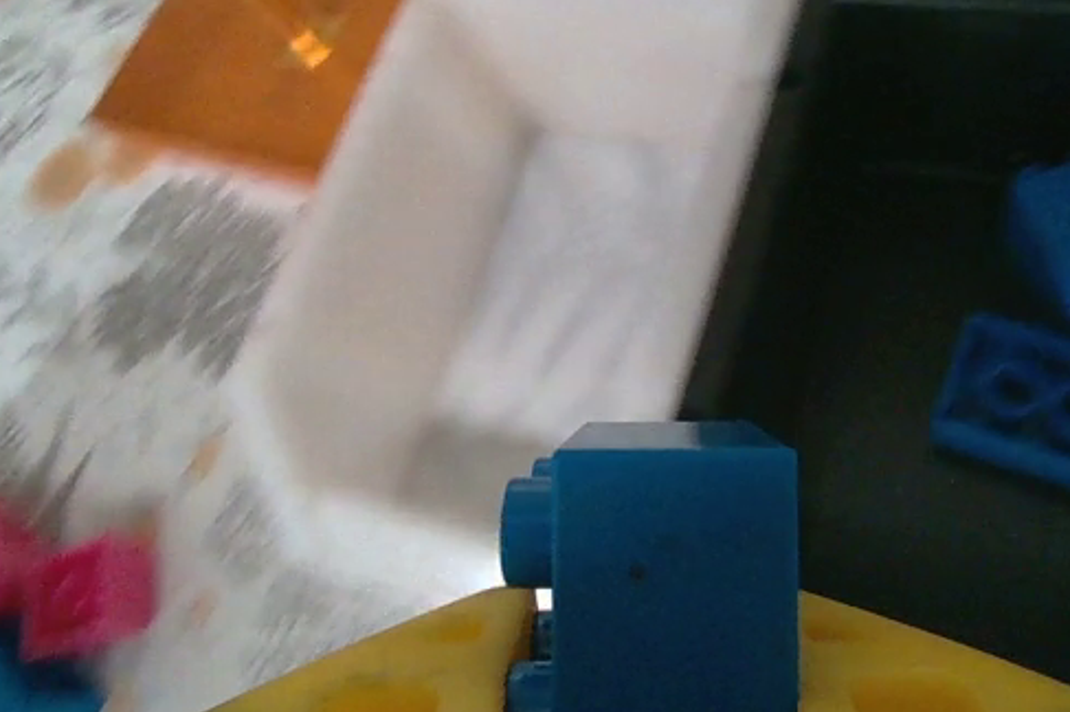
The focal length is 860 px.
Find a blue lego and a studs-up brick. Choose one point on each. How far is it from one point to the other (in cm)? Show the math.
Blue lego: pixel (1053, 407), depth ≈ 21.2 cm
Studs-up brick: pixel (91, 594), depth ≈ 28.4 cm
Difference across the image ≈ 29.5 cm
Depth difference = 28.4 − 21.2 = 7.2 cm
Distance = √(difference across the image² + depth difference²) = √(29.5² + 7.2²) = 30.4 cm
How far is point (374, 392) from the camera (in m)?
0.26
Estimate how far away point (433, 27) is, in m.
0.26
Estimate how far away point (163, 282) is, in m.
0.36
